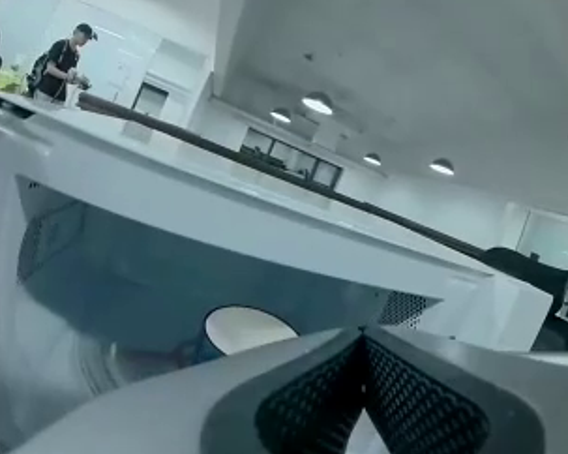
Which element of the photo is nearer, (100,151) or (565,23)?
(100,151)

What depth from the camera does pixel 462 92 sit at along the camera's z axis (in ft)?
9.659

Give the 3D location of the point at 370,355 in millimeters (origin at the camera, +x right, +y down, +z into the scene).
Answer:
(29, 48, 97)

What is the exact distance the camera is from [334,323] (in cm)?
33.8

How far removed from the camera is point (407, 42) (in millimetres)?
2577

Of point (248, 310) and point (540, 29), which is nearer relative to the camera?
point (248, 310)

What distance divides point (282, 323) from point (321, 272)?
101 mm

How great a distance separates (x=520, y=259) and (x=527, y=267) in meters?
0.049

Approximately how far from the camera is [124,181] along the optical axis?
0.423 feet

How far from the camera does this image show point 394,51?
283.7cm

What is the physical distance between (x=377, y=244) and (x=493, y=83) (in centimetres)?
373.4

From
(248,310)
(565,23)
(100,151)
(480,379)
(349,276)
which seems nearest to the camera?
(480,379)

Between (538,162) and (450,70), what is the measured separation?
93.98 inches

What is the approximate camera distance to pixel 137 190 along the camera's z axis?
131 mm

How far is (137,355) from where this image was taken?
0.278 metres

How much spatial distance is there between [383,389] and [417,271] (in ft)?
0.362

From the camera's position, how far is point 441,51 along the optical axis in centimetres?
246.4

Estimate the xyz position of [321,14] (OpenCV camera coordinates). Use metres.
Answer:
(0.327, -2.475, 2.748)

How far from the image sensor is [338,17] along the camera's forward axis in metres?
2.691

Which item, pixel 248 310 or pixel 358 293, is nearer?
pixel 248 310

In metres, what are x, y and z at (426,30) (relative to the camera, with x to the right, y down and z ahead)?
(1.433, -2.095, 2.304)

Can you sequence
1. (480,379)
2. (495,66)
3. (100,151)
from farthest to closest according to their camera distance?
1. (495,66)
2. (100,151)
3. (480,379)

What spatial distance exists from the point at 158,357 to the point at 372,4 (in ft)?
10.874
